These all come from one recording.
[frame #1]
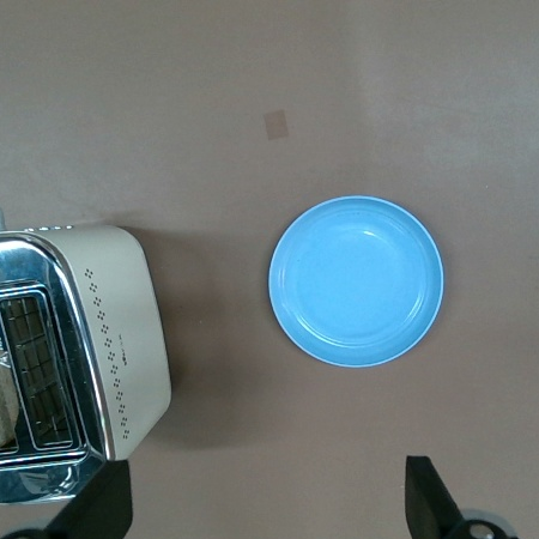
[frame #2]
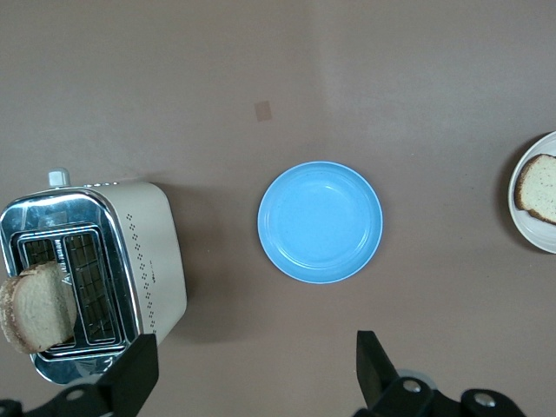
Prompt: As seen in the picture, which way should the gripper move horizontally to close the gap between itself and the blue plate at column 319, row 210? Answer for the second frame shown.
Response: right

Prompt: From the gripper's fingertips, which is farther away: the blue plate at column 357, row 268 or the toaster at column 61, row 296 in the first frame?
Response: the blue plate

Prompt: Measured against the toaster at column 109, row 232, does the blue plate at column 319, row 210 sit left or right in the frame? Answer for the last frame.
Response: right

